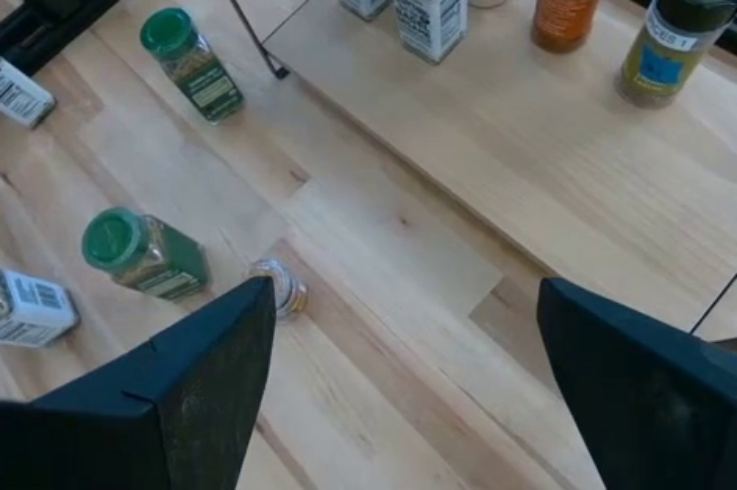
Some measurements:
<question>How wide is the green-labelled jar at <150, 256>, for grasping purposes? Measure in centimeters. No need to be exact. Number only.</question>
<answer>5</answer>
